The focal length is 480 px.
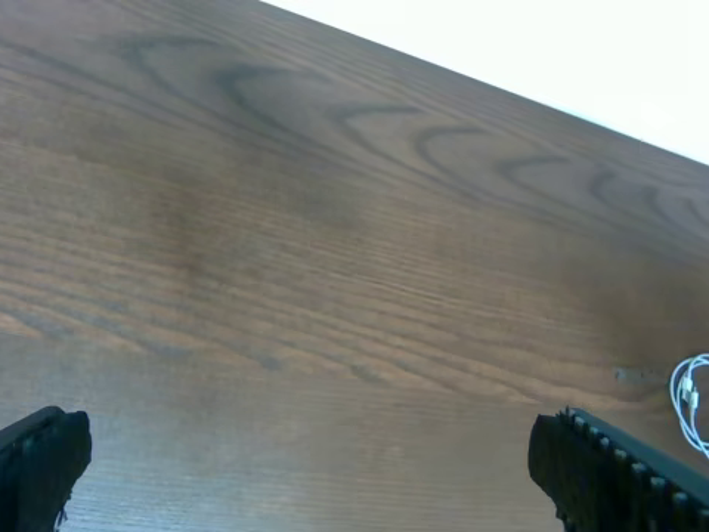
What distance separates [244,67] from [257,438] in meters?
0.33

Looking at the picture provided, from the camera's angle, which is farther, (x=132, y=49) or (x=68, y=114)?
(x=132, y=49)

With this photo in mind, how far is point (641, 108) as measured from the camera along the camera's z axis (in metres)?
0.59

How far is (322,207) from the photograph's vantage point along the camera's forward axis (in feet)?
1.45

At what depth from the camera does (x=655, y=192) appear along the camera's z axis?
64.3 cm

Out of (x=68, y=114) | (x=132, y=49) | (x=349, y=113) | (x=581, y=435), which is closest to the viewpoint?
(x=581, y=435)

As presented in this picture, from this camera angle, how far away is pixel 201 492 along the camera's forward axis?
1.134ft

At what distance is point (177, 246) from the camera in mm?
379

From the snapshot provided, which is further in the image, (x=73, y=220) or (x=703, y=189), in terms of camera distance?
(x=703, y=189)

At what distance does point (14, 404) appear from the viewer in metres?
0.31

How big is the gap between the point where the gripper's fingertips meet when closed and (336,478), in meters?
0.33

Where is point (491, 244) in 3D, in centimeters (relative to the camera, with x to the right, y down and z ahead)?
(14.1, -2.2, 51.2)

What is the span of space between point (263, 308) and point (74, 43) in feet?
0.90

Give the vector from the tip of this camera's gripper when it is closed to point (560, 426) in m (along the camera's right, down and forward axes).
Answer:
(0.048, -0.003, 0.000)

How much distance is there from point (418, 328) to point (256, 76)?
0.924ft

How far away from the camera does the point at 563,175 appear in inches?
22.89

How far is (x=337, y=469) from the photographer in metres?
0.39

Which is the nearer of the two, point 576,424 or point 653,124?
point 576,424

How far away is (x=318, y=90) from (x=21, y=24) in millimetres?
259

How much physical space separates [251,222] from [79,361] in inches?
6.81

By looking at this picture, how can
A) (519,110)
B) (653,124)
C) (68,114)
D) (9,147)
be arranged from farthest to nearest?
(653,124)
(519,110)
(68,114)
(9,147)

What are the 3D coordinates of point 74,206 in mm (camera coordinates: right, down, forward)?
(-217, -46, 353)

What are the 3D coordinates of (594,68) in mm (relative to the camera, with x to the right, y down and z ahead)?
(257, -213, 537)

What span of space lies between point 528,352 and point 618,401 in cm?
12.5

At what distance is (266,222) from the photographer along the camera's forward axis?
1.364 feet

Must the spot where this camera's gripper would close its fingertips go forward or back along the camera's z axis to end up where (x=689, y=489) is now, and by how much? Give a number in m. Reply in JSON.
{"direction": "back", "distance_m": 0.027}

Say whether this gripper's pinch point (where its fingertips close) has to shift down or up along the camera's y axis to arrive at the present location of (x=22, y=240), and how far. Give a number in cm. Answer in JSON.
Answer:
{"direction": "up", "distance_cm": 5.3}
